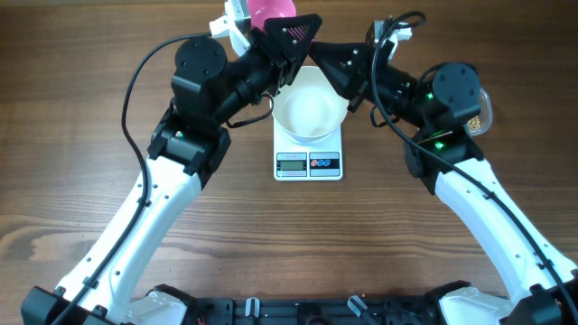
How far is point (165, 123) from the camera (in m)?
0.505
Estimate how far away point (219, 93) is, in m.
0.480
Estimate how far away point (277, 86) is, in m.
0.566
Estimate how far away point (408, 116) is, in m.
0.569
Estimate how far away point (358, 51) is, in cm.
57.1
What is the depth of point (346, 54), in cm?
59.5
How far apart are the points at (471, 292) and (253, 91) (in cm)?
46.2
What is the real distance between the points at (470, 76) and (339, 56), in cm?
18.5
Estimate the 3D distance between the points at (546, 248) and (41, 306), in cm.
51.3
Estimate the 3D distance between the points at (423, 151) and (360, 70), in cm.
13.6
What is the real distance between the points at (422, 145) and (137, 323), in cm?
43.1
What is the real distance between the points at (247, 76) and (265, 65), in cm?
3.0
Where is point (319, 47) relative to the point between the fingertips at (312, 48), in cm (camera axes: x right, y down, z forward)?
1.0, 0.0, -0.6
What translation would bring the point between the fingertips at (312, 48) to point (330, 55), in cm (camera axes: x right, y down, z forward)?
2.8, 0.8, 0.8
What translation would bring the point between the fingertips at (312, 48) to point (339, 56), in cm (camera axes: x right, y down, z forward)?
3.9, 0.9, 0.8
